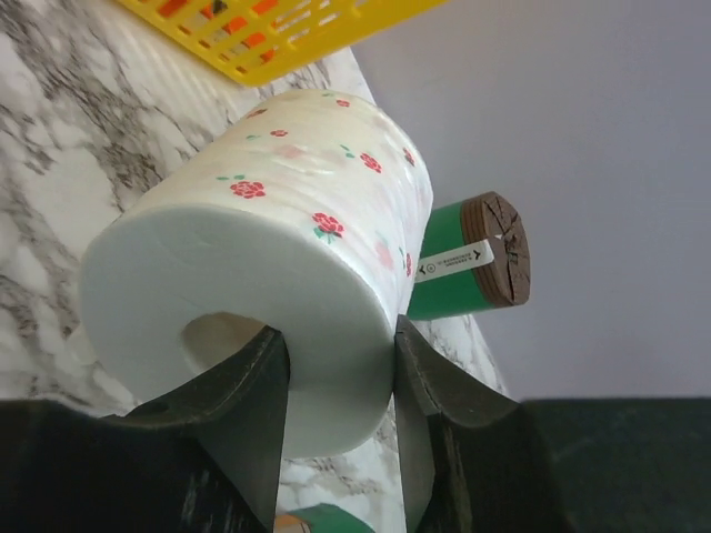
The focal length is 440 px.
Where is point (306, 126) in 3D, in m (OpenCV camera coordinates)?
(-0.019, -0.052, 0.160)

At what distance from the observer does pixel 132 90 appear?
0.840 feet

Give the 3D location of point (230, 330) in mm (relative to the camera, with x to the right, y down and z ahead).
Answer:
(-42, 20, 142)

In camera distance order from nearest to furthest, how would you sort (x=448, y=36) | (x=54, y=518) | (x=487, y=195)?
(x=54, y=518) < (x=487, y=195) < (x=448, y=36)

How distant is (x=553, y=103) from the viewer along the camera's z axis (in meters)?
0.424

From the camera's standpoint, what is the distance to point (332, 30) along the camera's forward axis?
10.19 inches

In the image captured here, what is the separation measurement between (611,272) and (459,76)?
0.884 feet

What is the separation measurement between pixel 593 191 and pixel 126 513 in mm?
490

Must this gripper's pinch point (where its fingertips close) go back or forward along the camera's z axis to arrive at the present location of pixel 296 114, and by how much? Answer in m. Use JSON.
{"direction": "forward", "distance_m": 0.020}

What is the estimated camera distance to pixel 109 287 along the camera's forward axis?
0.404 feet

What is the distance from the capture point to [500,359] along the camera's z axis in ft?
1.959

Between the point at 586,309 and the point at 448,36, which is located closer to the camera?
the point at 448,36

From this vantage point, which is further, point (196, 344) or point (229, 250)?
point (196, 344)

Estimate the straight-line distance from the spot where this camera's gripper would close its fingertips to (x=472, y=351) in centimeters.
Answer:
43.9

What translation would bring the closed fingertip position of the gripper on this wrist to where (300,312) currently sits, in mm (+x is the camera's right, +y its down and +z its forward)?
(-10, -7, -28)

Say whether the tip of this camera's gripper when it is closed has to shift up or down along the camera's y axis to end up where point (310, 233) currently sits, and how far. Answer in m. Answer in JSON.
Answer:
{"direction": "up", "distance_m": 0.029}

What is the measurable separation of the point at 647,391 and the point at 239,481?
0.589m

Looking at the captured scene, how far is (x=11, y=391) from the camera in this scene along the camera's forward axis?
0.601ft

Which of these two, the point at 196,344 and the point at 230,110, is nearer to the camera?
the point at 196,344

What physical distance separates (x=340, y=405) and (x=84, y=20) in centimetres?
25.7

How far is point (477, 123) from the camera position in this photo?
1.523 ft

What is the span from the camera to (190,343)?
13.5cm

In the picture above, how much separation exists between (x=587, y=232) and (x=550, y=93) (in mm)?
151

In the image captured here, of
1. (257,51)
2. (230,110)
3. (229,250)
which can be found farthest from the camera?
(230,110)

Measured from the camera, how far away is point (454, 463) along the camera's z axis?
0.053 metres

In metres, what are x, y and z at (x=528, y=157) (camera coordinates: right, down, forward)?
(0.179, -0.118, 0.458)

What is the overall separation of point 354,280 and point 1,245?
0.575ft
